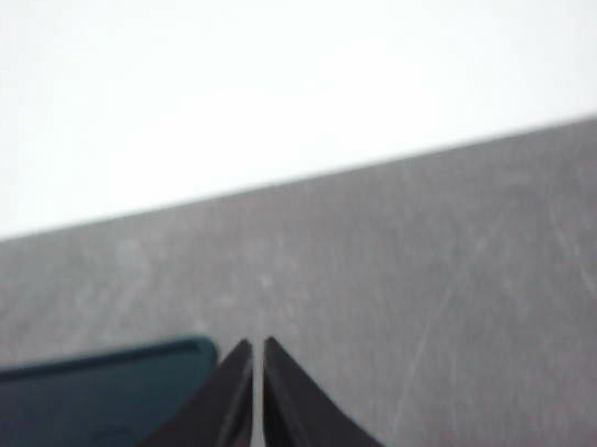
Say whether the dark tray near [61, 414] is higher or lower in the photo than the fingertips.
Lower.
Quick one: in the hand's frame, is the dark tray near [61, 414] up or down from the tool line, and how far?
Down 201 millimetres.
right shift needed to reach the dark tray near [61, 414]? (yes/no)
No.
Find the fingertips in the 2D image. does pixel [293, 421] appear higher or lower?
Lower.
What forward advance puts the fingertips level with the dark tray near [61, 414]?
Approximately 211 millimetres.
